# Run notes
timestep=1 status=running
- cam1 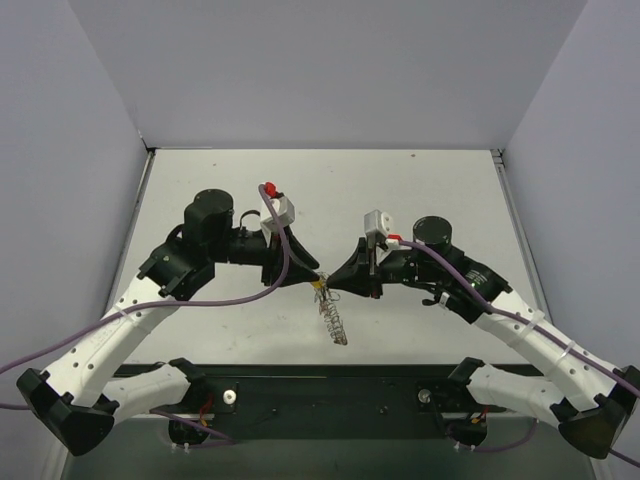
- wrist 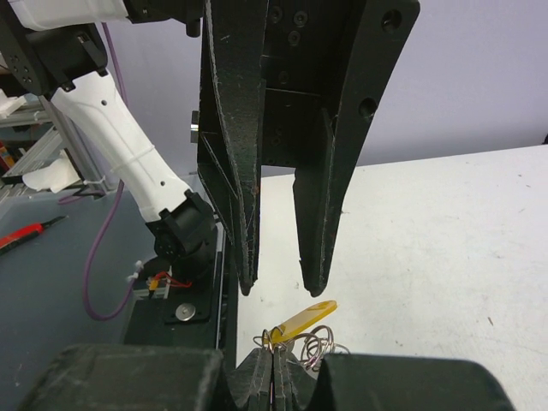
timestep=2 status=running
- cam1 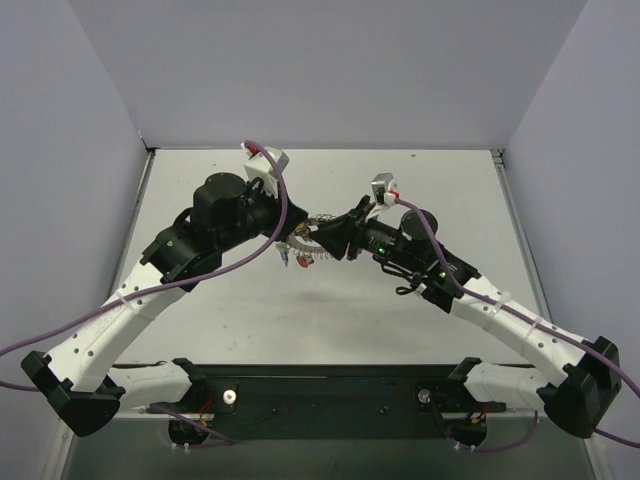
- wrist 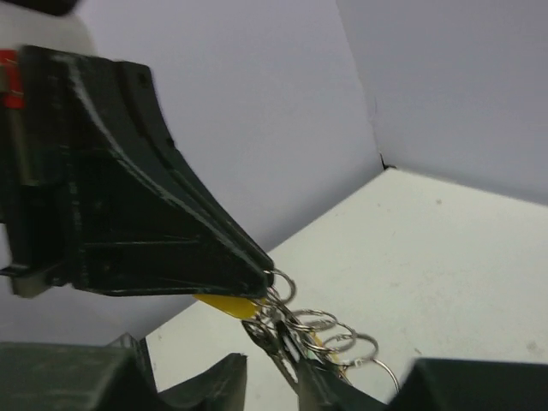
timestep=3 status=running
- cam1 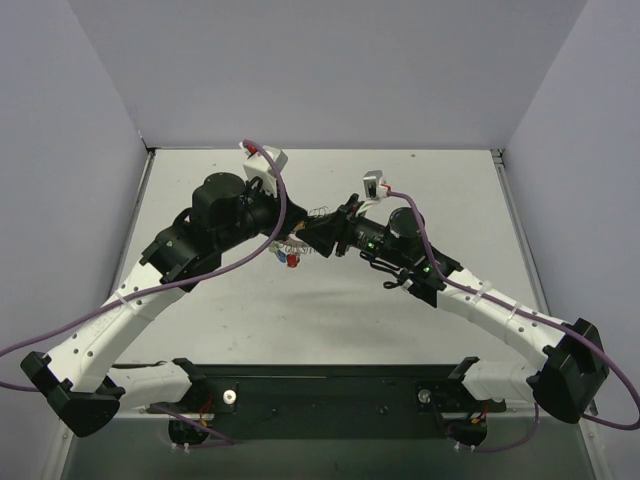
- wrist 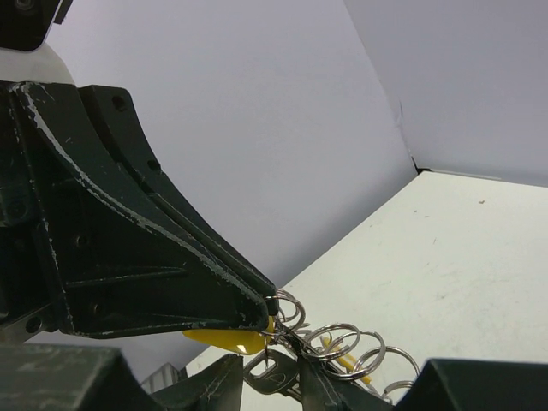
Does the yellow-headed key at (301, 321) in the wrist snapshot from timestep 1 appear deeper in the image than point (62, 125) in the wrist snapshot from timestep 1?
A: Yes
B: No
B
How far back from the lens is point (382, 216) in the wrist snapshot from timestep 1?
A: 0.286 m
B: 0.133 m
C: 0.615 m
C
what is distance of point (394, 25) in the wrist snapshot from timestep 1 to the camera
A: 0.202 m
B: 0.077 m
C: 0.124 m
C
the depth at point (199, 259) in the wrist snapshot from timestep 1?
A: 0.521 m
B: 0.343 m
A
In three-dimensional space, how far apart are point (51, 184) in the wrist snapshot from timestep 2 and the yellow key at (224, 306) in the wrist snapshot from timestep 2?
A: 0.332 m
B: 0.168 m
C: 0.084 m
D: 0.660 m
C
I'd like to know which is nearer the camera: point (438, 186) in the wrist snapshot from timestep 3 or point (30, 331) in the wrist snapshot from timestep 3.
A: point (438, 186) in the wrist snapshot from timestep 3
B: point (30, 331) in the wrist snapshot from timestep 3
B
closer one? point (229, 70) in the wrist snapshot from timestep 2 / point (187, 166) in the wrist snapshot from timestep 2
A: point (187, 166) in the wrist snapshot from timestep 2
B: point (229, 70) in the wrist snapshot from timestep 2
A
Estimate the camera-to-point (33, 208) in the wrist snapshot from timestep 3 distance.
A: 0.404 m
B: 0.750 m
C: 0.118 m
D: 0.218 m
C
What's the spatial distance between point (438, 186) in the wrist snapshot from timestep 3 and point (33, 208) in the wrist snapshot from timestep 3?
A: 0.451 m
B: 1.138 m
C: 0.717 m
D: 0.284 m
C
